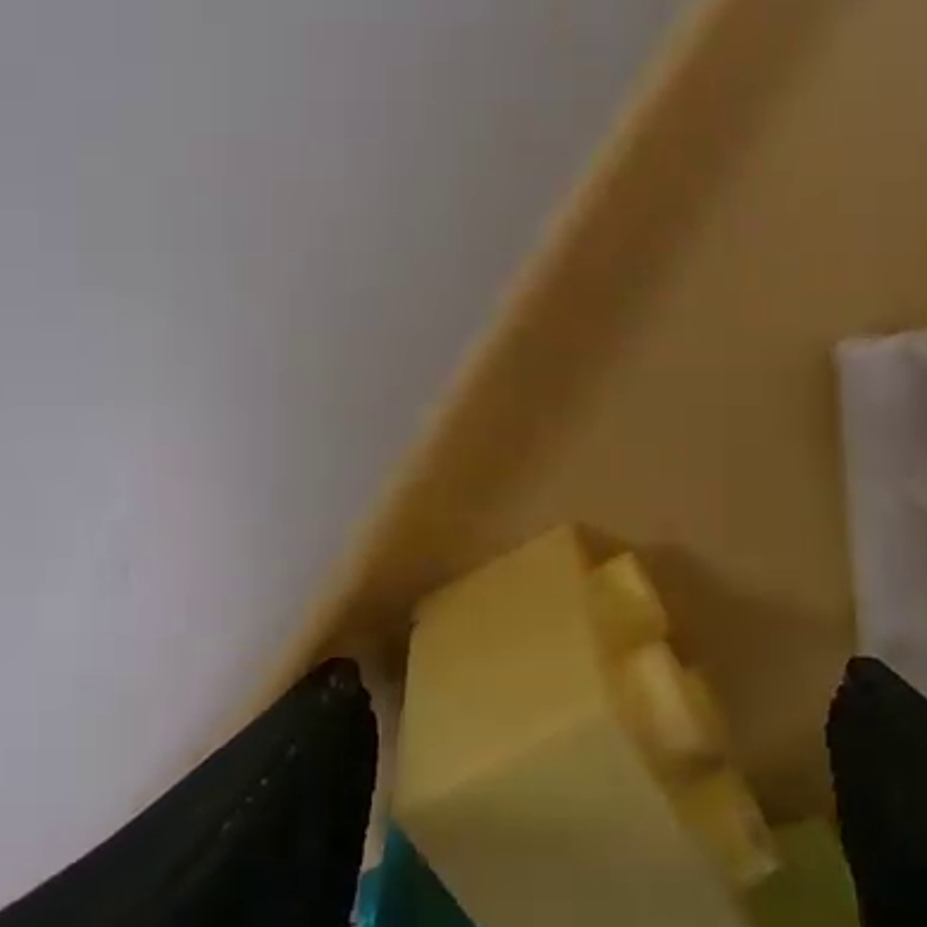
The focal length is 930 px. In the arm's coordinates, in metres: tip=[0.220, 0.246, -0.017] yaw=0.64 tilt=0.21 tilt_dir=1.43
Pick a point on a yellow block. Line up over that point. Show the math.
Yellow block: pixel (575, 801)
Where the gripper would land: (596, 713)
Error right in the image: about -0.004 m
Error up in the image: about 0.006 m, ignoring height (the point only appears below the landing spot because of the viewpoint)
Image right, in the arm's axes = (cos(yaw), sin(yaw)) = (cos(0.64), sin(0.64)) = (0.802, 0.597)
Image up, in the arm's axes = (-sin(yaw), cos(yaw)) = (-0.597, 0.802)
Move = error right * image right + error up * image up = -0.004 * (0.802, 0.597) + 0.006 * (-0.597, 0.802) = (-0.007, 0.002) m
Target = tip + move = (0.220, 0.246) + (-0.007, 0.002) = (0.213, 0.248) m
Length of the move = sqrt((-0.007)^2 + 0.002^2) = 0.007 m
Lined up already (within 0.02 m)? 0.007 < 0.02, so yes
